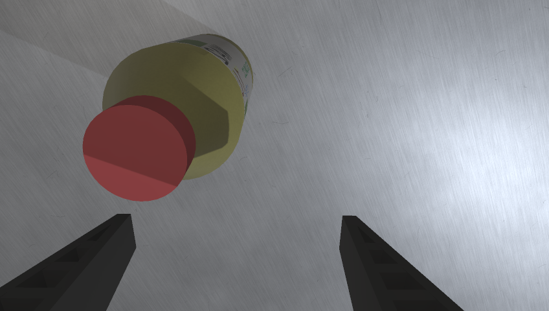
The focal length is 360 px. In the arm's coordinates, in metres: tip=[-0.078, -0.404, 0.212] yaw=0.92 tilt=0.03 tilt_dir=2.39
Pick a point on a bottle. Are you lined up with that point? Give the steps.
Bottle: pixel (169, 116)
Spot straight below the gripper: (255, 114)
Error right in the image ≈ -0.020 m
Error up in the image ≈ 0.034 m
Image right, in the arm's axes = (cos(yaw), sin(yaw)) = (cos(0.92), sin(0.92)) = (0.606, 0.796)
Image up, in the arm's axes = (-sin(yaw), cos(yaw)) = (-0.796, 0.606)
Move = error right * image right + error up * image up = -0.020 * (0.606, 0.796) + 0.034 * (-0.796, 0.606) = (-0.039, 0.005) m
New position = tip + move = (-0.078, -0.404) + (-0.039, 0.005) = (-0.117, -0.399) m
Length of the move = sqrt((-0.039)^2 + 0.005^2) = 0.039 m
Lined up (within 0.02 m)? 0.039 >= 0.02, so no
